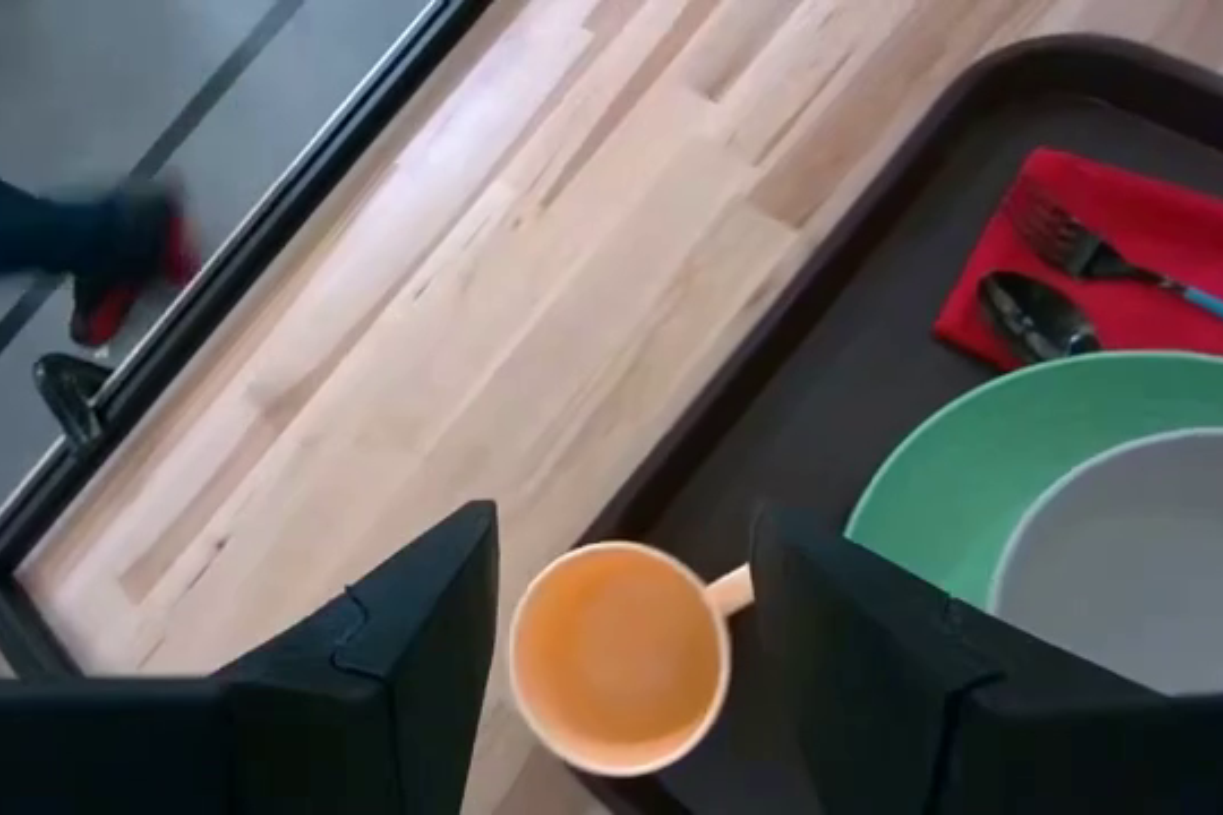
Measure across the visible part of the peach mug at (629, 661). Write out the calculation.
Actual span ≈ 8.6 cm
Edge pixels: (511, 638), (731, 681)
Span in the image = √((731 − 511)² + (681 − 638)²) = 224 px
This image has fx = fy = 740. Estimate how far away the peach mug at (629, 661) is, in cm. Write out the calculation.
Depth = focal length × actual span ÷ span in the image = 740 × 8.6 ÷ 224 = 28.4 cm
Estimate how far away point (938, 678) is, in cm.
6.1
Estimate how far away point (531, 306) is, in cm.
43.4
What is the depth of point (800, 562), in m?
0.09
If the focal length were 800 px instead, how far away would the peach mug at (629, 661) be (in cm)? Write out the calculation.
Depth = focal length × actual span ÷ span in the image = 800 × 8.6 ÷ 224 = 30.7 cm
